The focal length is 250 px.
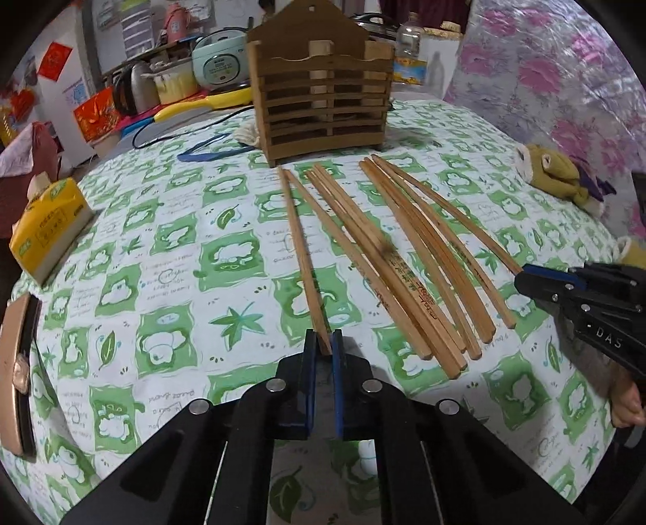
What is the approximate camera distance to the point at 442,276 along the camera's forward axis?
151 mm

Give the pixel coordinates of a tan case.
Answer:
(15,375)

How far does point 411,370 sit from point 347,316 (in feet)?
0.15

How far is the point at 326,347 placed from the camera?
0.12 meters

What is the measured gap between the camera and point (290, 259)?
0.16m

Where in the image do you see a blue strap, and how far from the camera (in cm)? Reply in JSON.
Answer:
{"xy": [200, 157], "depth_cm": 25.1}

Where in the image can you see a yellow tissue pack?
(48, 225)

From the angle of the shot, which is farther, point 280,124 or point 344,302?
point 280,124

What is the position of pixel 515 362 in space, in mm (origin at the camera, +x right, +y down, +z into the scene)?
(120, 54, 114)

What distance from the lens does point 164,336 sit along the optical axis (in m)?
0.12

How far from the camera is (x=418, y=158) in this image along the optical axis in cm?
25.2

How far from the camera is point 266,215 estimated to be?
0.19m

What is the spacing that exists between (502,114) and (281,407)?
2.590ft

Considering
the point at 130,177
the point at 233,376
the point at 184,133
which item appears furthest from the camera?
the point at 184,133

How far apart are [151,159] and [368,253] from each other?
0.36 meters

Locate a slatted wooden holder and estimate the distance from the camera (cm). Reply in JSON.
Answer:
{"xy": [323, 101], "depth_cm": 20.5}

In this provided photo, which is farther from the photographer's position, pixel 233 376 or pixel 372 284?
pixel 372 284

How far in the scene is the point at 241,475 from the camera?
42mm

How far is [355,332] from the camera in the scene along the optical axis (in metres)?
0.13

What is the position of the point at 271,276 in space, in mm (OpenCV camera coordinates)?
(-33, 1, 152)

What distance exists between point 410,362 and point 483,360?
0.05 meters
